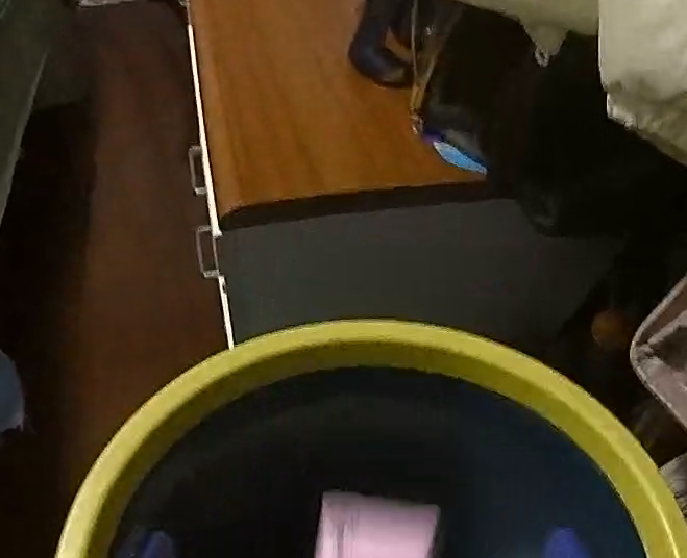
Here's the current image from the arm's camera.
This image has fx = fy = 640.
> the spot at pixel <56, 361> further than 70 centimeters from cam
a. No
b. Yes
b.
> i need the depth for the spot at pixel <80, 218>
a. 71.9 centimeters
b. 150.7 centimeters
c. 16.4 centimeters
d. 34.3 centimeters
b.
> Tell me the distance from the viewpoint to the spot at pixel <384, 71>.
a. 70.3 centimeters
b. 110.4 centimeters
a.
